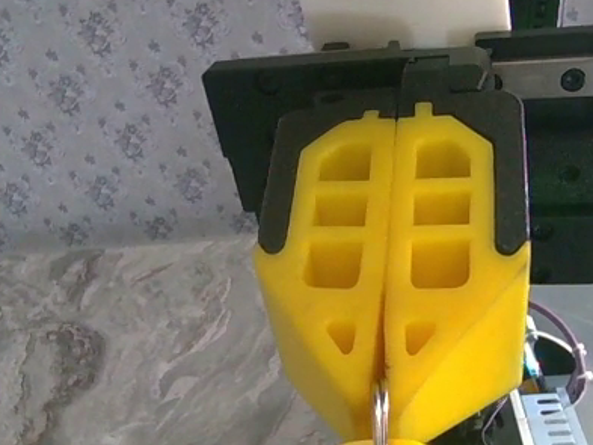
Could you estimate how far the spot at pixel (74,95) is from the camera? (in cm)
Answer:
73
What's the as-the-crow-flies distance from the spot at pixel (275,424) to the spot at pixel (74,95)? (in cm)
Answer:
46
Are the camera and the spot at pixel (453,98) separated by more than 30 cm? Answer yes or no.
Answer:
no
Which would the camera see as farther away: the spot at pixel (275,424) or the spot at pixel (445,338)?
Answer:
spot at pixel (275,424)
